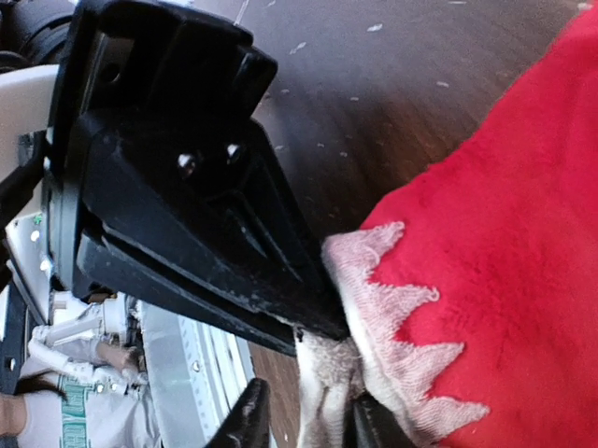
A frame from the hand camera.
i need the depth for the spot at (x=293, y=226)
9.7cm
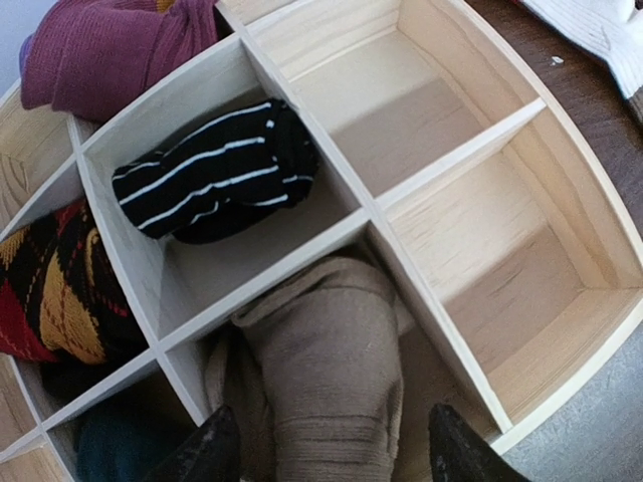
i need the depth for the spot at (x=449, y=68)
14.4cm
